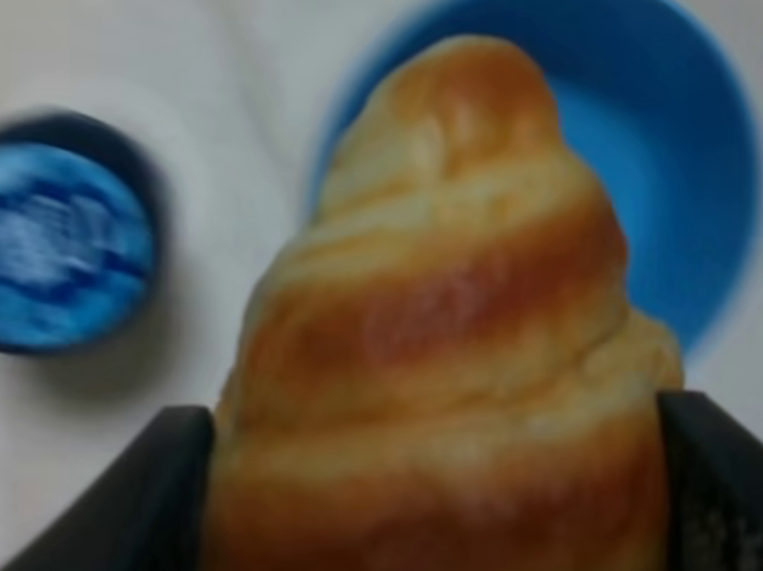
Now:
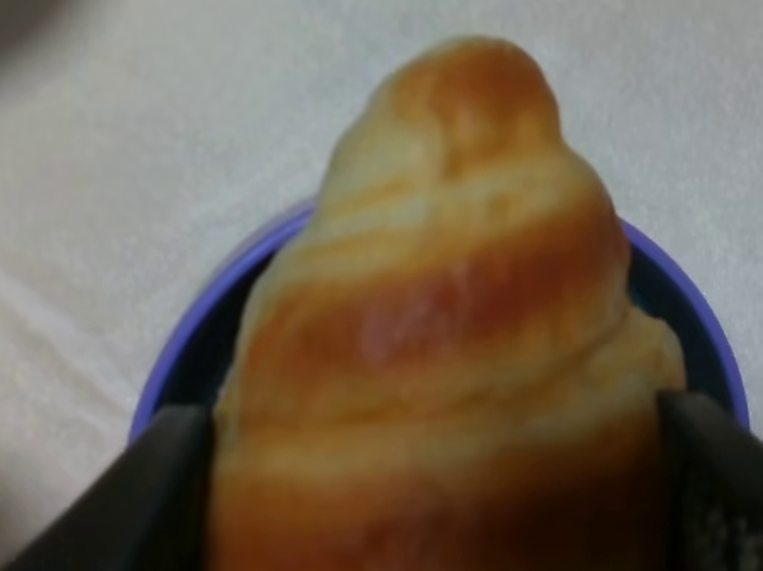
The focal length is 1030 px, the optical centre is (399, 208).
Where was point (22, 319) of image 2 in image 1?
out of view
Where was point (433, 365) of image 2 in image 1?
moved
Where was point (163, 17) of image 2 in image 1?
hidden
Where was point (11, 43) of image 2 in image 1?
hidden
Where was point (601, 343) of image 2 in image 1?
on the gripper
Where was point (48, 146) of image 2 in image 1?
hidden
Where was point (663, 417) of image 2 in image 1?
on the gripper
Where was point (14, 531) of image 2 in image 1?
out of view
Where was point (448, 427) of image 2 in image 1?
moved
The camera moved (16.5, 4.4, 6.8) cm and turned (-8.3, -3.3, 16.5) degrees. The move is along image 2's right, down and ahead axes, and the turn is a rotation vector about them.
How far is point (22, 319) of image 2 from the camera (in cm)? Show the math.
In image 1: out of view, so can't triangulate
Depth ≈ 25.2 cm
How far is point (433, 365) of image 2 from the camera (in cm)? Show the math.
In image 1: it moved, so can't triangulate
Depth ≈ 9.8 cm
